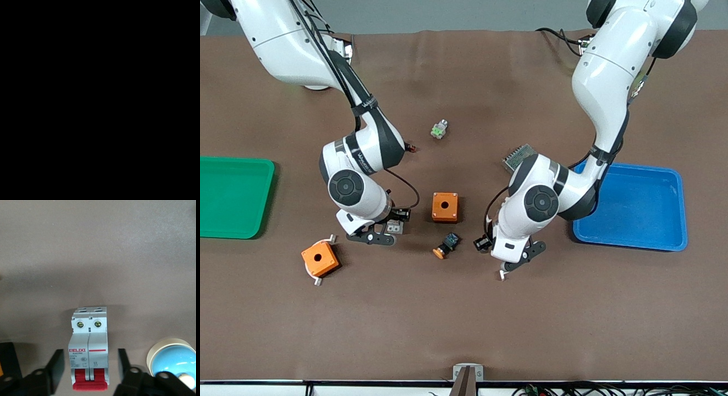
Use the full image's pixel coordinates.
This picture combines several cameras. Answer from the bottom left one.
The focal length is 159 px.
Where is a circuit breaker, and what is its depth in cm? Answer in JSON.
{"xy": [89, 347], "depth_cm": 14.1}
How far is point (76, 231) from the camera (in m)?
0.18
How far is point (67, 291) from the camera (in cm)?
19.5
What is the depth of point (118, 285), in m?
0.19
